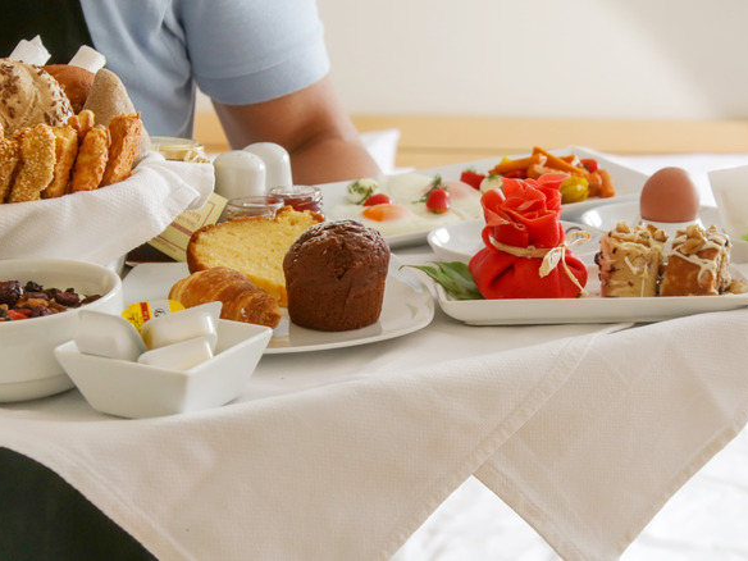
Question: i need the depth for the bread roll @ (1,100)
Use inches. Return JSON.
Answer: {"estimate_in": 33.7}

